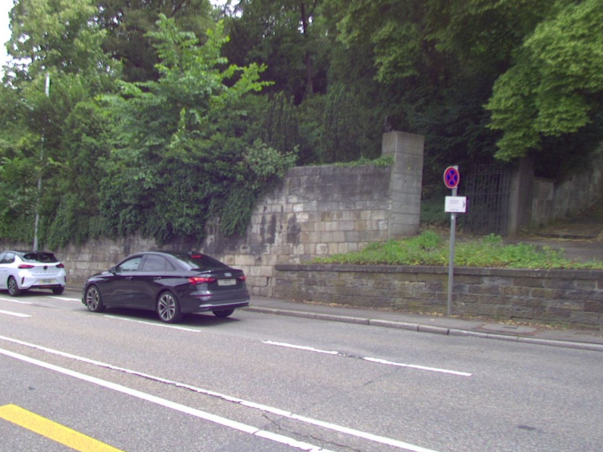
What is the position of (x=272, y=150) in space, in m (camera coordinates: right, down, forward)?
(-0.82, -2.00, 14.44)

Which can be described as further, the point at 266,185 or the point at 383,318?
the point at 266,185

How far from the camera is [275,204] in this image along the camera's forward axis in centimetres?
1425

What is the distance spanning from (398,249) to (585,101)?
4911mm

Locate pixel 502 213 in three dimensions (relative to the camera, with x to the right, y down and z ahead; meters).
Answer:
(5.95, -0.37, 17.21)

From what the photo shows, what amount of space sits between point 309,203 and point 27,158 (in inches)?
632

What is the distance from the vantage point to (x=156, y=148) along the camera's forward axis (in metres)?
16.2

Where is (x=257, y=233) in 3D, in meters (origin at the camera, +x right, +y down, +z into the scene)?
(-1.23, 0.20, 14.55)

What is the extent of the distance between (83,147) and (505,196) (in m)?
14.5

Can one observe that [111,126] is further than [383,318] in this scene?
Yes

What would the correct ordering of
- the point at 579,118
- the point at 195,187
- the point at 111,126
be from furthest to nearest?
the point at 111,126 > the point at 195,187 > the point at 579,118

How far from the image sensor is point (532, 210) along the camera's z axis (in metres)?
17.1

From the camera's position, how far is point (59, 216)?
67.6 ft

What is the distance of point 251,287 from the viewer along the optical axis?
9.74m

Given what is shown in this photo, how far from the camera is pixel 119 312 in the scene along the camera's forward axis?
36.1 feet

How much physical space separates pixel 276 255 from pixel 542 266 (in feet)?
20.4

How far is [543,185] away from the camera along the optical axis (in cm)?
1760

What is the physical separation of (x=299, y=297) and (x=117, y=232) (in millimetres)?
8296

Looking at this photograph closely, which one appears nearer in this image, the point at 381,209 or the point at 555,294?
the point at 555,294

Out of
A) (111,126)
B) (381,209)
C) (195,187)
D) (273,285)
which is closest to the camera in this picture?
(273,285)

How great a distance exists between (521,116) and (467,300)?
489 cm

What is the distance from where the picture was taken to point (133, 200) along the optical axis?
17.0 metres

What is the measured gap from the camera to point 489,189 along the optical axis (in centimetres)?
1751
